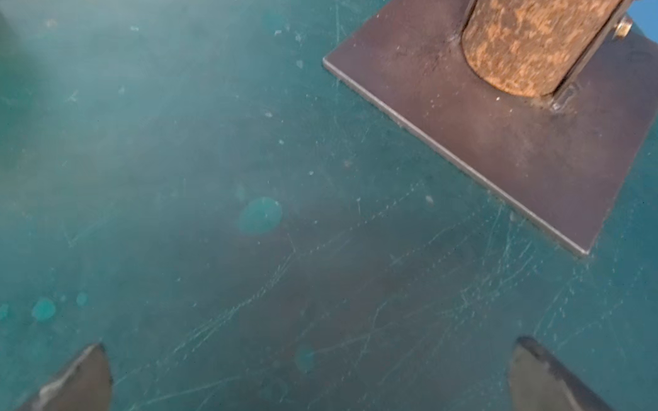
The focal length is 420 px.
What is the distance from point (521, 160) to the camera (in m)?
0.21

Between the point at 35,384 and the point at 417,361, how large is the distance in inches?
5.39

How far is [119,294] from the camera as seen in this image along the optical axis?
0.546 feet

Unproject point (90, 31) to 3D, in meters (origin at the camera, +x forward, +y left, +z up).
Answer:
(0.220, 0.136, 0.092)

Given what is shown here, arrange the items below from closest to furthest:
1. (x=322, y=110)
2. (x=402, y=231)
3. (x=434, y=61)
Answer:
(x=402, y=231) → (x=322, y=110) → (x=434, y=61)

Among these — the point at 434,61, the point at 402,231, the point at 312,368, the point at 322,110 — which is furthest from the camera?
the point at 434,61

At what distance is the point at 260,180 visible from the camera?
0.638 feet

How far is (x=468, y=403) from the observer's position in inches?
6.61

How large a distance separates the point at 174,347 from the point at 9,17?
0.20 m

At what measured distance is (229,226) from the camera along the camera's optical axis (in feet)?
0.60

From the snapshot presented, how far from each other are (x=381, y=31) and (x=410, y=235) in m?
0.12

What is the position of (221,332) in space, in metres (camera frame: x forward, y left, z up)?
(0.166, 0.042, -0.044)

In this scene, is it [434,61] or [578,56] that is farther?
[434,61]

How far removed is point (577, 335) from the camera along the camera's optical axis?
0.601ft

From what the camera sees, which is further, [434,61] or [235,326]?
[434,61]

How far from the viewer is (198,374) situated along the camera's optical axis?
15.9cm

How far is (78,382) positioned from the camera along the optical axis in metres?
0.09

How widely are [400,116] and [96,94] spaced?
0.16 m

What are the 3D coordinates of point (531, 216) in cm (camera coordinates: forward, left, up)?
(20.3, -9.1, -0.3)

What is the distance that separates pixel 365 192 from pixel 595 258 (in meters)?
0.10

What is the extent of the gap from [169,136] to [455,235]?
139 millimetres

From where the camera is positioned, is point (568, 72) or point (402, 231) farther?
point (568, 72)

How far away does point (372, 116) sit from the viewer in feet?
0.71
